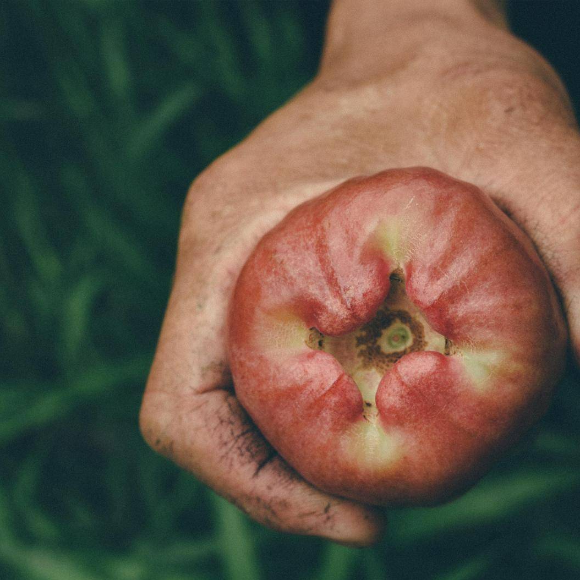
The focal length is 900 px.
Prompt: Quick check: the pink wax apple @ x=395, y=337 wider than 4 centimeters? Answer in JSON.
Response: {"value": true}

